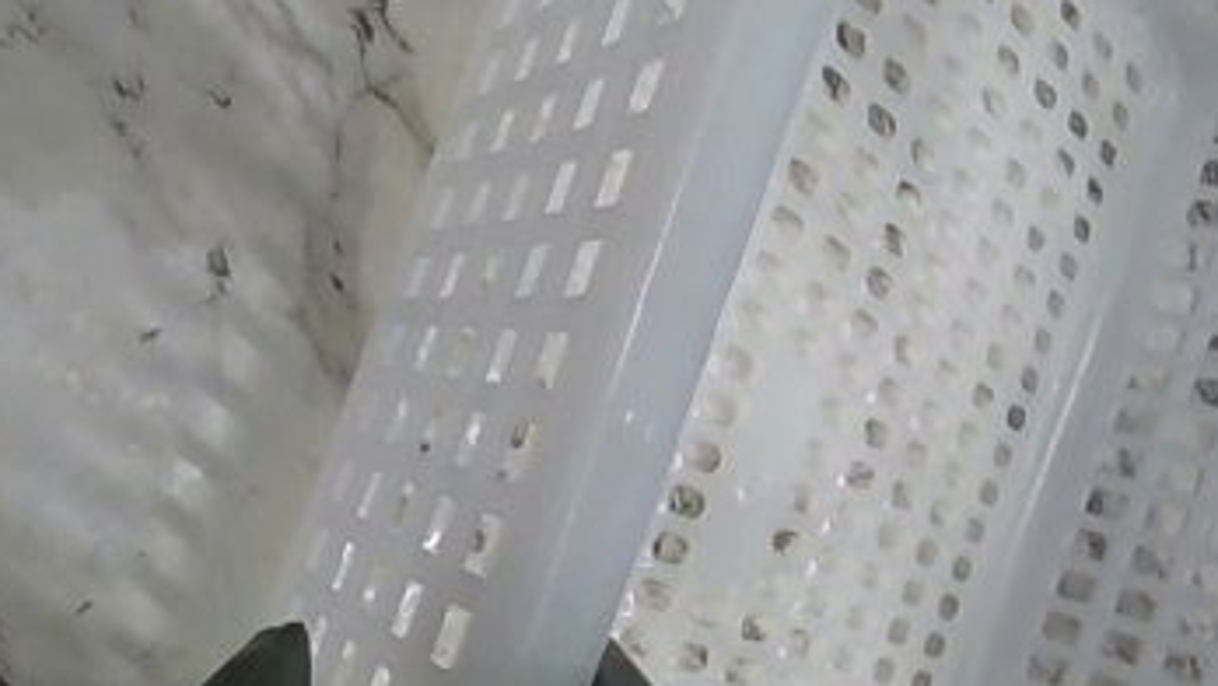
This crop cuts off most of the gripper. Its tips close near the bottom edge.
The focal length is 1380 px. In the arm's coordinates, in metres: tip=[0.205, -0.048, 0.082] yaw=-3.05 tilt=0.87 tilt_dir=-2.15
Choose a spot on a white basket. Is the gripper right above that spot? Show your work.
White basket: pixel (1111, 19)
Spot straight below the gripper: (436, 663)
Gap right in the picture ≈ 0.235 m
Gap up in the picture ≈ 0.086 m
Picture right, in the arm's axes = (cos(yaw), sin(yaw)) = (cos(-3.05), sin(-3.05)) = (-0.996, -0.091)
Picture up, in the arm's axes = (-sin(yaw), cos(yaw)) = (0.091, -0.996)
Move = gap right * picture right + gap up * picture up = 0.235 * (-0.996, -0.091) + 0.086 * (0.091, -0.996) = (-0.226, -0.107) m
Target = tip + move = (0.205, -0.048) + (-0.226, -0.107) = (-0.021, -0.155) m
Distance to move = sqrt((-0.226)^2 + (-0.107)^2) = 0.250 m
Lined up (within 0.02 m)? 0.250 >= 0.02, so no
